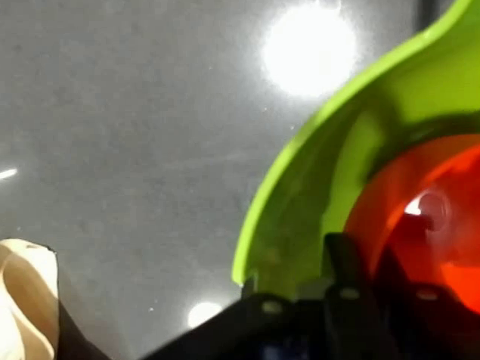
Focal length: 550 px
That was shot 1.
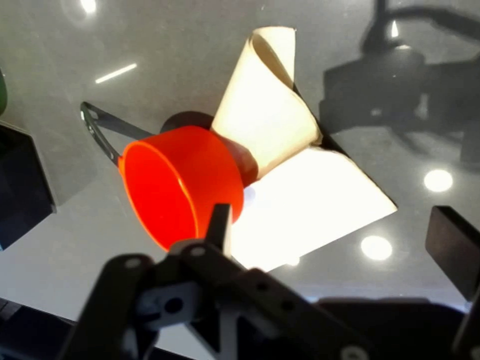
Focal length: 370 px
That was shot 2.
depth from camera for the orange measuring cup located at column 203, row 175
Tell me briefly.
About 9.2 in.

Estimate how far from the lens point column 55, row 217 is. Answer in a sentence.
That's 18.1 in.

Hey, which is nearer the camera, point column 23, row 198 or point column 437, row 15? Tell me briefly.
point column 437, row 15

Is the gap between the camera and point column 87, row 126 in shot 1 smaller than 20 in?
Yep

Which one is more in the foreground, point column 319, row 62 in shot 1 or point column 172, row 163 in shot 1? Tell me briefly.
point column 319, row 62 in shot 1

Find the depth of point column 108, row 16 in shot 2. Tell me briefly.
About 10.2 in.

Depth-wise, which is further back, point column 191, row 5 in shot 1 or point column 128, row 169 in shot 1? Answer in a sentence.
Point column 128, row 169 in shot 1 lies farther out.

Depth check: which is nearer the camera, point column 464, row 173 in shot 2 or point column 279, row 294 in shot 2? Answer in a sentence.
Point column 279, row 294 in shot 2 is the nearer one.

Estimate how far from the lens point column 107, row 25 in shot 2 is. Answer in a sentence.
It's about 10.4 in away.

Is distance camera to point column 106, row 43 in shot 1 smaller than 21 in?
Yep

